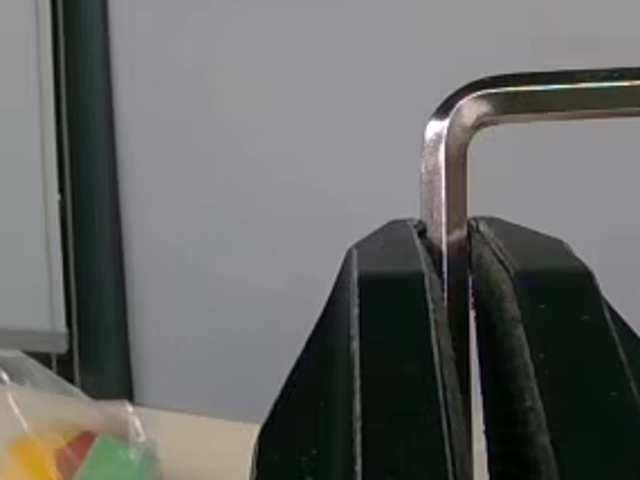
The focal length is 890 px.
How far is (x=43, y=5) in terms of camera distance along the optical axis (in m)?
0.925

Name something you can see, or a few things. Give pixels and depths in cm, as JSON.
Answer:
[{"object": "loose hex key", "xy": [533, 104], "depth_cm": 9.3}]

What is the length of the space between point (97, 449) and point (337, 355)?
51.6 centimetres

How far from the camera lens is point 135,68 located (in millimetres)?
969

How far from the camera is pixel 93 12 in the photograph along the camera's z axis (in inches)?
37.81

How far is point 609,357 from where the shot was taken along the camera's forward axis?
0.221 ft

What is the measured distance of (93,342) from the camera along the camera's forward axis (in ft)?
3.382

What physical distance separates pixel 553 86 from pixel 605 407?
40 millimetres

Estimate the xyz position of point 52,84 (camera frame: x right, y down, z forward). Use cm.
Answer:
(-28.2, -16.6, 94.6)

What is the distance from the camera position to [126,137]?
3.245ft

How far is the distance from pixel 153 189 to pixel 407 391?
3.084ft

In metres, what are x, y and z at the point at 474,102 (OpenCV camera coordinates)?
(0.017, -0.015, 0.093)

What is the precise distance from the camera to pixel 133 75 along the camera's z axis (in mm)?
972

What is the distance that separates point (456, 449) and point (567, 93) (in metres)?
0.044

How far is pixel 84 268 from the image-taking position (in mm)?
1013
